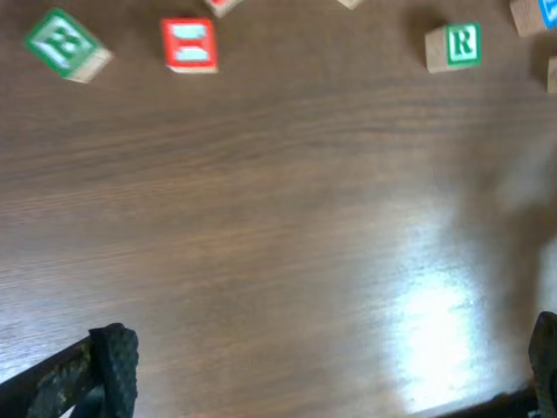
For the tool to point directly at the green-edged cube @ column 59, row 41, does it move up or down in the camera picture?
Answer:
up
